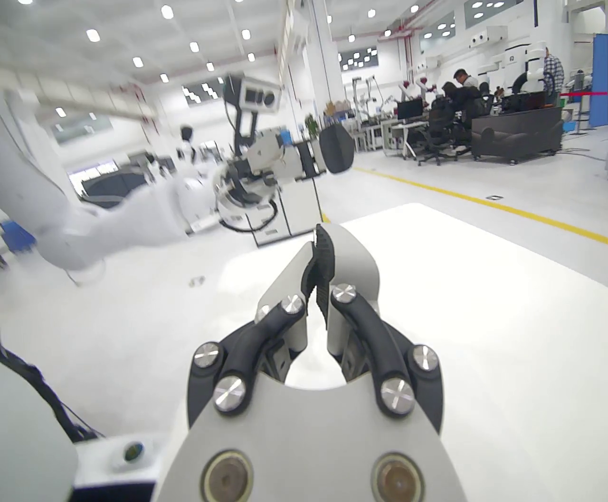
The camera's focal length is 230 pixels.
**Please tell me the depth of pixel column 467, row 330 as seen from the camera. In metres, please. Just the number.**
0.28

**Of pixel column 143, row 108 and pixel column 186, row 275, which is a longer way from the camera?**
pixel column 143, row 108

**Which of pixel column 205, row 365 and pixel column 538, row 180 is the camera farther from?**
pixel column 538, row 180

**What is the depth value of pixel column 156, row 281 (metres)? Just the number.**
2.26

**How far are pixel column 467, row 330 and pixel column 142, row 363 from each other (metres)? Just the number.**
1.71

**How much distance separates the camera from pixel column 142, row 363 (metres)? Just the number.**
1.30

